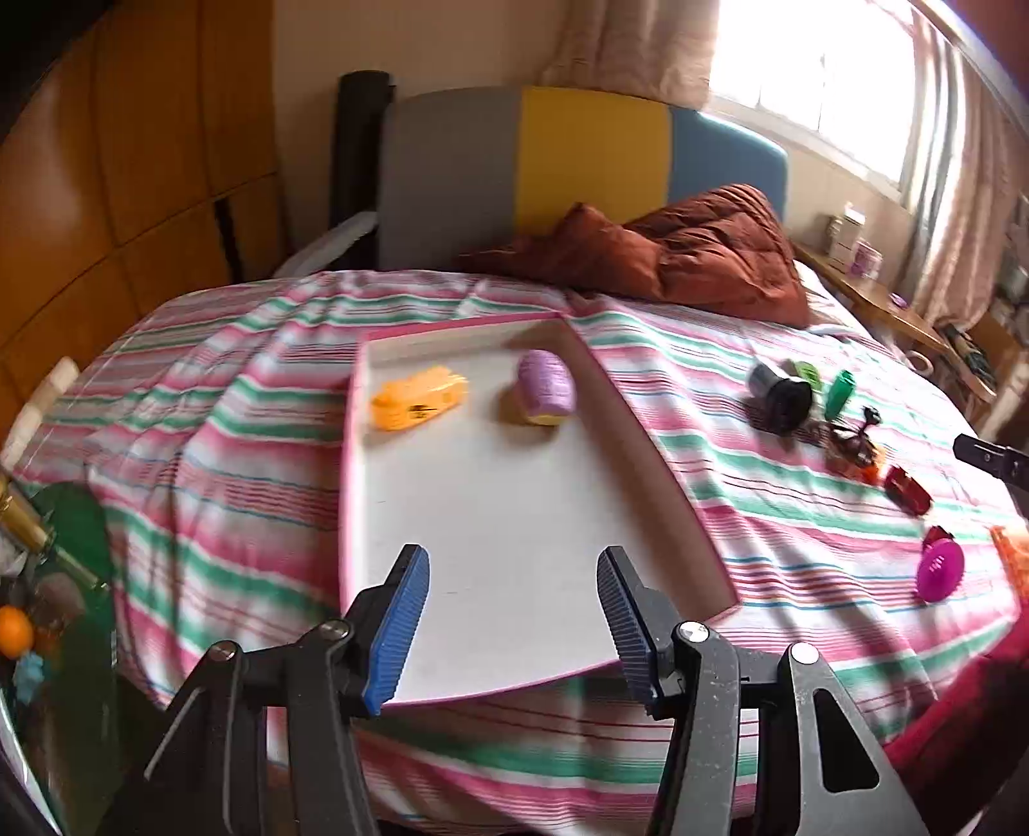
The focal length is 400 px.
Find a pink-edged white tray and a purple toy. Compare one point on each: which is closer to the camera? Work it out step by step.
Pink-edged white tray: pixel (512, 506), depth ≈ 23.9 cm
Purple toy: pixel (545, 384), depth ≈ 27.9 cm
Compare the depths: 23.9 < 27.9
Closer: pink-edged white tray
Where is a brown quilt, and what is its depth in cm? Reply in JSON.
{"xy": [716, 251], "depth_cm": 46.1}
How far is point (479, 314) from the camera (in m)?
0.408
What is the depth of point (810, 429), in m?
0.312
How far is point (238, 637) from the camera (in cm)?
16.5
